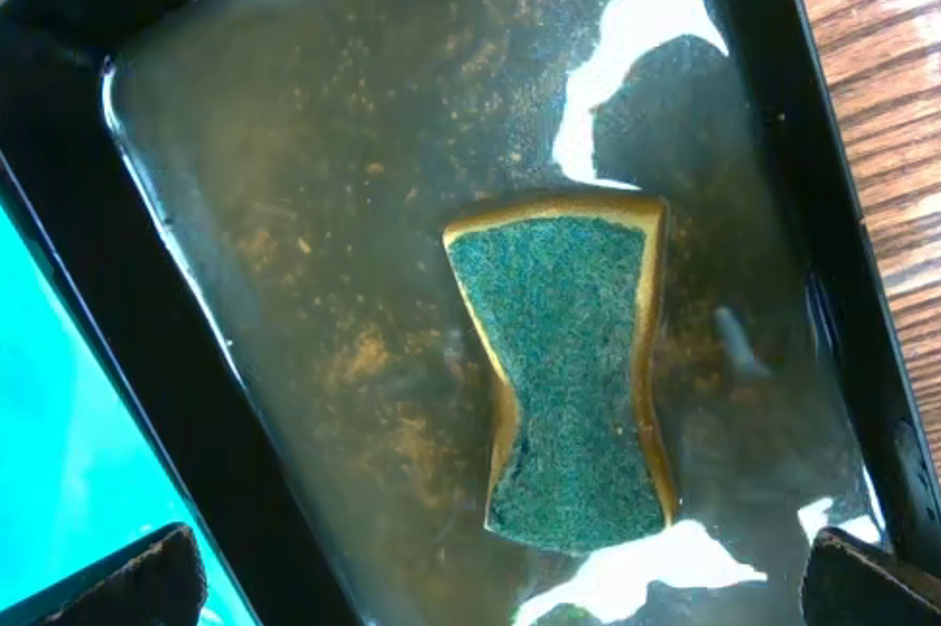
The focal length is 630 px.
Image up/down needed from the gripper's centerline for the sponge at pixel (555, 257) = up
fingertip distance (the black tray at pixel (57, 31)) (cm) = 18
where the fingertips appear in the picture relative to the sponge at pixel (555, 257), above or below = below
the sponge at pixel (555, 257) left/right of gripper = right
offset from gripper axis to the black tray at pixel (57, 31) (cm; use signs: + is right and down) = (-12, -7)
